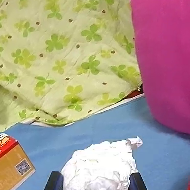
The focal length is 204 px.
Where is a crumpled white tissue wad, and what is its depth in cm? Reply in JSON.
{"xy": [101, 184], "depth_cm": 10.6}
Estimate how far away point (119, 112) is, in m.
0.71
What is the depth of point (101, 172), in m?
0.12
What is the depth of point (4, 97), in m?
1.12
